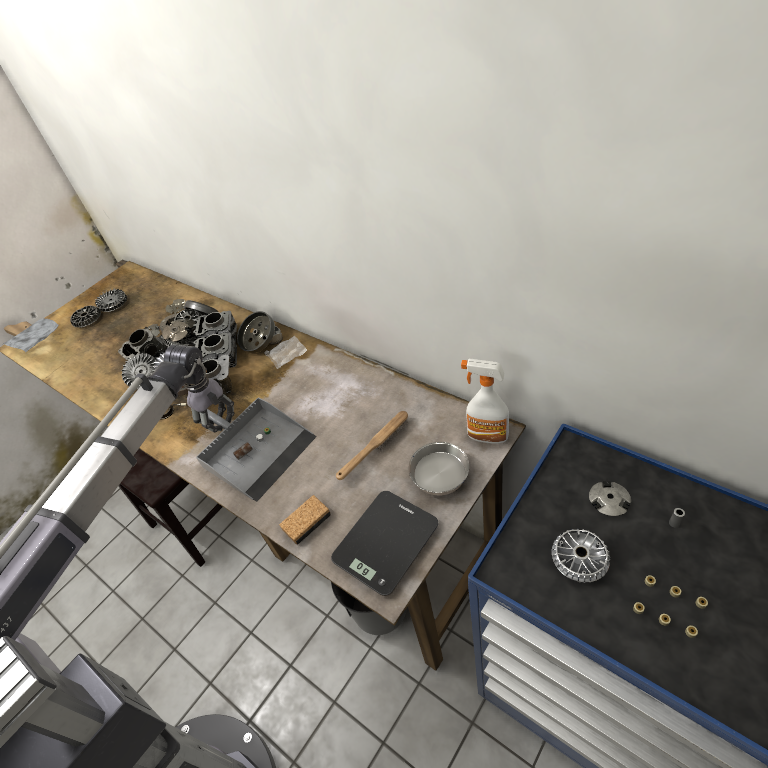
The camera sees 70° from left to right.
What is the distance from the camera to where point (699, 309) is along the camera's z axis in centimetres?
95.1

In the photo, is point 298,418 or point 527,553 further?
point 298,418

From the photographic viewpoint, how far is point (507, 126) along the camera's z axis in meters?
0.938

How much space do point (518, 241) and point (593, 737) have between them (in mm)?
1132

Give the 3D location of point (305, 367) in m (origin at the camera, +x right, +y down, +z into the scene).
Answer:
(-0.247, -0.052, 1.735)

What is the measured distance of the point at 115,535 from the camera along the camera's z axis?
2370mm

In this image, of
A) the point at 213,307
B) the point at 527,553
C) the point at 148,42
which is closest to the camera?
the point at 527,553

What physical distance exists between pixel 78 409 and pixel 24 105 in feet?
4.151

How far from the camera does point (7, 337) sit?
2.199 metres

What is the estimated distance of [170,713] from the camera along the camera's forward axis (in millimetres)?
1853

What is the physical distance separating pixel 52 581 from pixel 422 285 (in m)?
0.994

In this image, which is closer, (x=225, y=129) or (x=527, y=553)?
(x=527, y=553)

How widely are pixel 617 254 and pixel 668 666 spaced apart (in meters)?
0.732

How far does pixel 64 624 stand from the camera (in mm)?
2126

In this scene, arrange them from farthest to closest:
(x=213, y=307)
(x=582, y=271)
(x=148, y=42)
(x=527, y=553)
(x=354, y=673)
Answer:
1. (x=213, y=307)
2. (x=354, y=673)
3. (x=148, y=42)
4. (x=527, y=553)
5. (x=582, y=271)

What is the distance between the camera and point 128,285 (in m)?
2.218

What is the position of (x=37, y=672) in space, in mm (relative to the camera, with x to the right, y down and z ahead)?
(-499, 416, 793)

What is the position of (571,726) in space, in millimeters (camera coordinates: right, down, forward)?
(439, 803, 1291)

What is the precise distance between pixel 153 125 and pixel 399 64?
919mm

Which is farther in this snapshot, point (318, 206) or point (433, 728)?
point (433, 728)

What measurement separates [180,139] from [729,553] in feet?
5.489

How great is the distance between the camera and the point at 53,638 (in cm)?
209.4

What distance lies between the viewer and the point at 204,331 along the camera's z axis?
5.970ft
